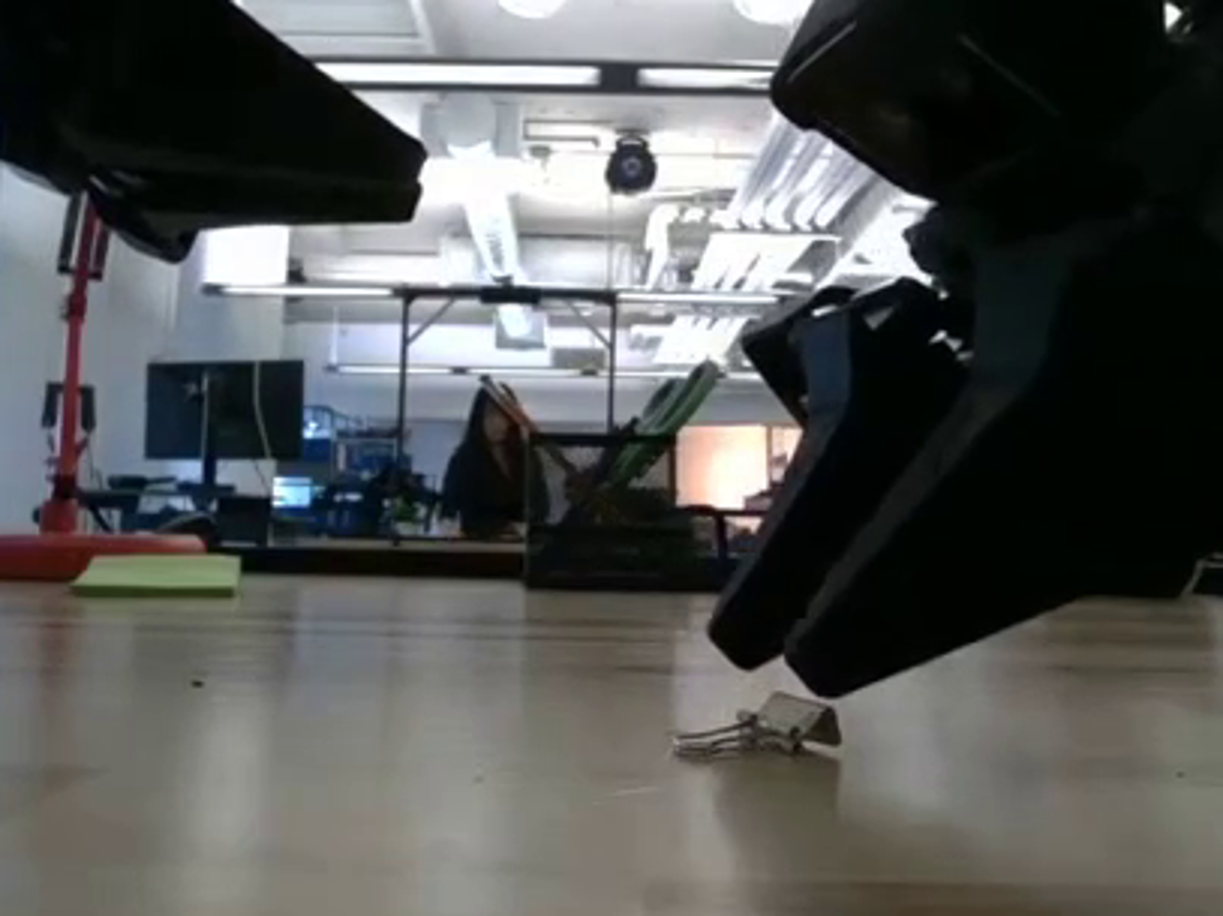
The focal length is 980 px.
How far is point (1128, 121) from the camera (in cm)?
17.7
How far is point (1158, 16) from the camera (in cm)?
15.9
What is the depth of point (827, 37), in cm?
18.9
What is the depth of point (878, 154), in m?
0.211
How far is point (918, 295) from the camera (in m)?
0.219
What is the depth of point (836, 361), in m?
0.214
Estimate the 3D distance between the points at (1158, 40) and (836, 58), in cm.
5.4
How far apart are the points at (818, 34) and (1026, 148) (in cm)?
4.6
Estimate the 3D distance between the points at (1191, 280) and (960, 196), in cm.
6.9
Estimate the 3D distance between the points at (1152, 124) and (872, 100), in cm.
4.9
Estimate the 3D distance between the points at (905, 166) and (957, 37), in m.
0.044
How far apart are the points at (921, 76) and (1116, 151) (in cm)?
3.7
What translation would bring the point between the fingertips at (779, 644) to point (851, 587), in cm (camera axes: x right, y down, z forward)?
0.8, -1.3, -1.7
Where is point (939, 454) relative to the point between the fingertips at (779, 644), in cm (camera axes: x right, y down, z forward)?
2.4, -3.5, -1.3
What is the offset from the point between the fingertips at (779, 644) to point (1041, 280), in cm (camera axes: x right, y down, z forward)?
3.7, -6.3, -2.2
